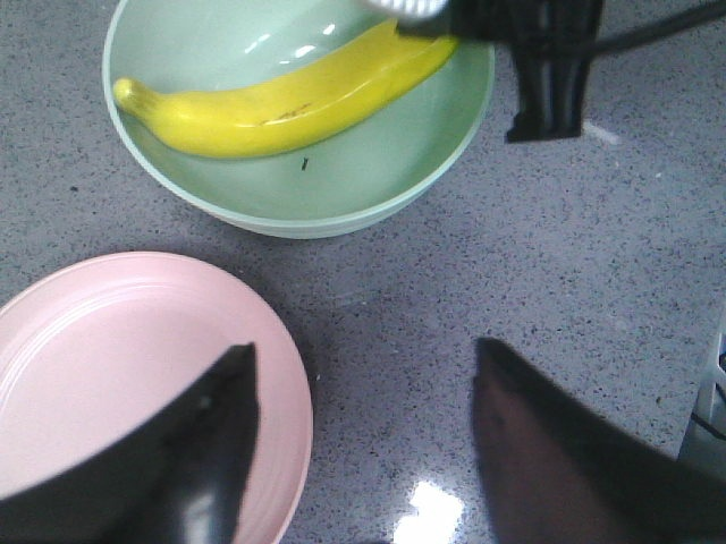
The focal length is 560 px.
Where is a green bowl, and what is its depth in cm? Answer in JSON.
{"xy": [336, 186], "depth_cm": 35.4}
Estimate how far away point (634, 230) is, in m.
0.368
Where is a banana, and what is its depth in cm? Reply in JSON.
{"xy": [288, 112], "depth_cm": 31.8}
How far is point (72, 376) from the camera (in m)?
0.316
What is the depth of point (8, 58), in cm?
38.1
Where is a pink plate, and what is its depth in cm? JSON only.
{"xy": [109, 337], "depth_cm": 32.3}
